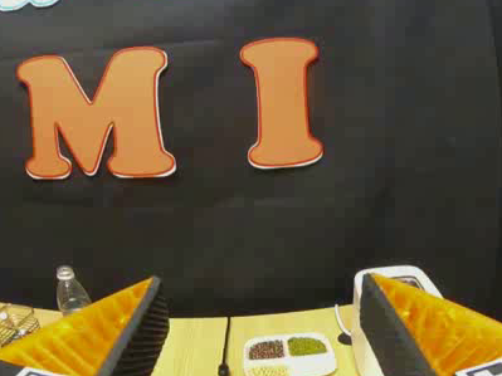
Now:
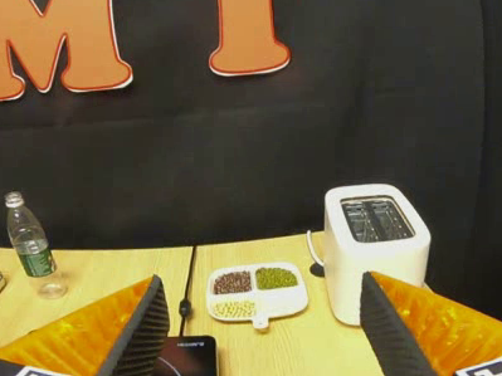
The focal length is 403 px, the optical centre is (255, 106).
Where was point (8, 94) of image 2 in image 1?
[54, 174]
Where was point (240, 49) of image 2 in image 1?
[277, 144]
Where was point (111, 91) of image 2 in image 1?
[155, 178]
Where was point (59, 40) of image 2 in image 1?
[106, 128]
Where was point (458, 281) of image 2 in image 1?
hidden
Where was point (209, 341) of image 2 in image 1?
out of view
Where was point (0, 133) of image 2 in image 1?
[44, 207]
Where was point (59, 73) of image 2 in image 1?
[106, 159]
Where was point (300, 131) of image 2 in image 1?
[330, 217]
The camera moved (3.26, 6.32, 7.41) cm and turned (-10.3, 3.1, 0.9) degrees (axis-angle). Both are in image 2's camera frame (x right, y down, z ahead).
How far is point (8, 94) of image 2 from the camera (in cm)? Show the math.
In image 1: (54, 174)
Lens distortion: too large to triangulate
Estimated depth ≈ 78.1 cm
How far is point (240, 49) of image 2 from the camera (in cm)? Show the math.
In image 1: (277, 144)
Lens distortion: too large to triangulate
Estimated depth ≈ 83.2 cm
